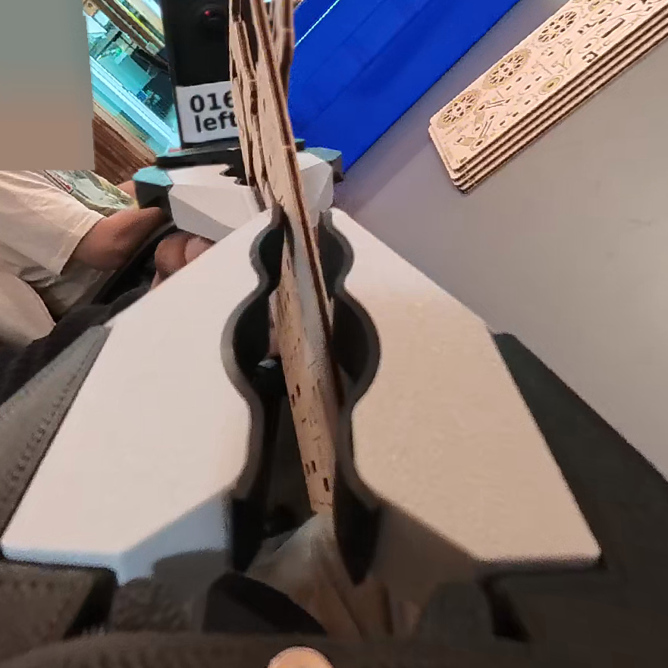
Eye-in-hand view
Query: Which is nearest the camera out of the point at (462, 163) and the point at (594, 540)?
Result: It looks like the point at (594, 540) is nearer.
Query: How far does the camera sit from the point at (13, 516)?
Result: Looks like 6.8 cm.
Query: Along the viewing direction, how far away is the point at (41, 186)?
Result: About 108.5 cm.
